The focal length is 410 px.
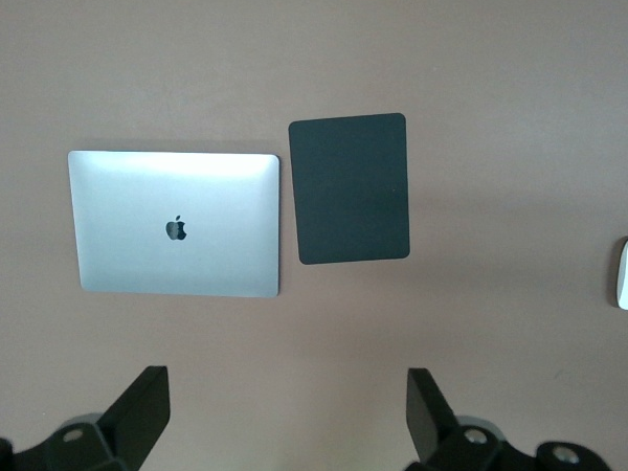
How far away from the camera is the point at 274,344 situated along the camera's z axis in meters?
0.642

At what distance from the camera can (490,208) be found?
592mm

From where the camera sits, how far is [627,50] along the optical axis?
21.48 inches

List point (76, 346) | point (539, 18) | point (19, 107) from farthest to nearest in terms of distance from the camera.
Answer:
point (76, 346)
point (19, 107)
point (539, 18)

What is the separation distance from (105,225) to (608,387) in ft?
2.716

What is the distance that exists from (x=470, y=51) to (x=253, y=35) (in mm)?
296

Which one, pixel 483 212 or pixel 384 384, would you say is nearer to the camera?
pixel 483 212

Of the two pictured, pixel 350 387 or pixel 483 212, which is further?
pixel 350 387

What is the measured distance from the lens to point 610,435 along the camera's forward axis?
66.3cm

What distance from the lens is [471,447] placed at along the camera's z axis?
0.102 meters

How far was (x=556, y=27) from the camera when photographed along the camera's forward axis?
0.542 metres

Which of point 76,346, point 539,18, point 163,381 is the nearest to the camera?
point 163,381

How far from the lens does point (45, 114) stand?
0.579 meters

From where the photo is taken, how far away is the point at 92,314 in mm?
638

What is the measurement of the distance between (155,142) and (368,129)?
307 millimetres

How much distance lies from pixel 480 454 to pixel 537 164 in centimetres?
57.6

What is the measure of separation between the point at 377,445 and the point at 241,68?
62.9cm

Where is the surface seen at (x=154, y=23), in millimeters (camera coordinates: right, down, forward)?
(-218, -290, 551)

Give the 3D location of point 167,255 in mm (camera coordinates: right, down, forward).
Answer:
(-219, 31, 608)

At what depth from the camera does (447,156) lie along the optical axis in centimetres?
57.8

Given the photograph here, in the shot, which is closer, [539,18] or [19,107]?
[539,18]

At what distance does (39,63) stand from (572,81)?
0.743 meters

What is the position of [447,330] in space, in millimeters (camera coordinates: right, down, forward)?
(208, 148, 631)
